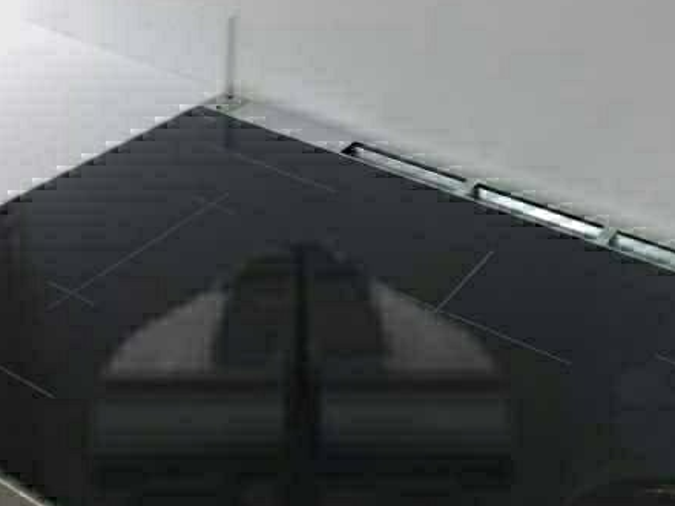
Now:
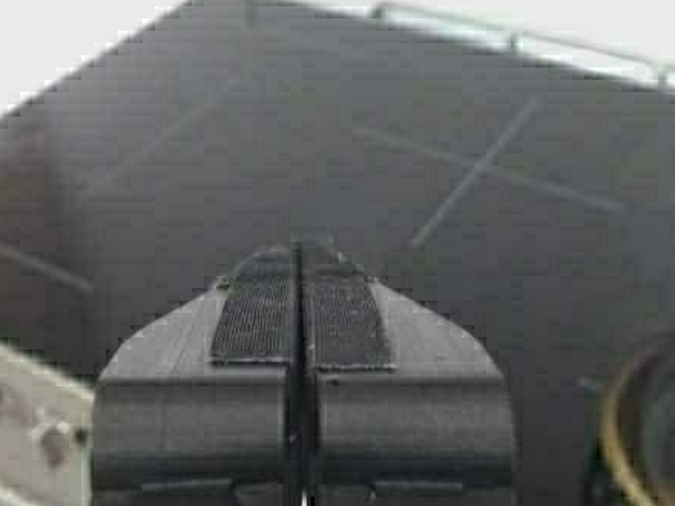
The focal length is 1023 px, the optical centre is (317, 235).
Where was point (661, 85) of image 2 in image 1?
[613, 245]
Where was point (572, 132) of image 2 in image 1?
[527, 283]
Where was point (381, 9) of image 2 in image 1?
[355, 148]
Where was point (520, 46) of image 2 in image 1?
[483, 198]
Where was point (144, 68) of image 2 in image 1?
[122, 181]
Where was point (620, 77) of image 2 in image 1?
[574, 234]
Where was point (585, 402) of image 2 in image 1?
out of view
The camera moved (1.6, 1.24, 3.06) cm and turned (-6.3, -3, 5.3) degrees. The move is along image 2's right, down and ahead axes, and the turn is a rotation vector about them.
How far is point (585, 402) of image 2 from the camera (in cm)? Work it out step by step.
Match in image 1: out of view, so can't triangulate
Estimated depth ~ 63.9 cm
